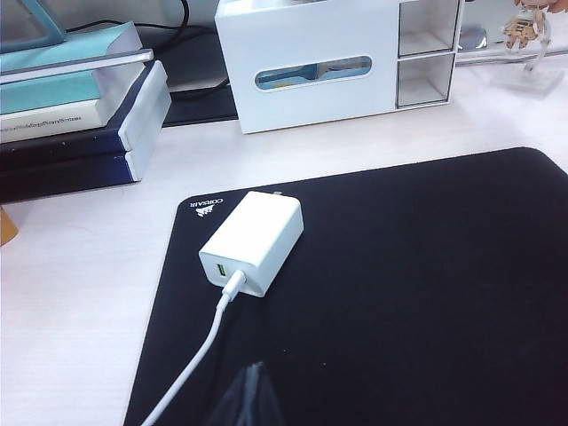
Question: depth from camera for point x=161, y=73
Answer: Around 52.7cm.

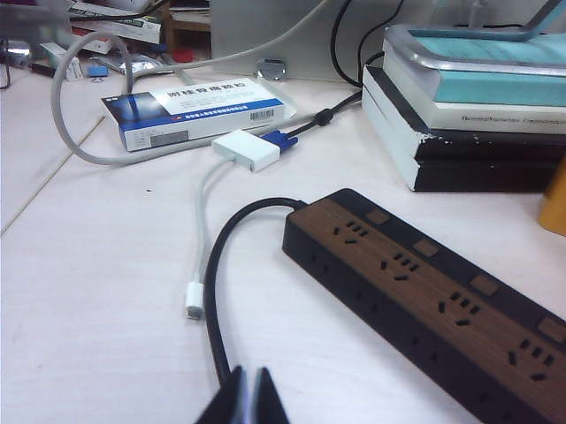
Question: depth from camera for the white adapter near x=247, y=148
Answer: Around 40.5cm.

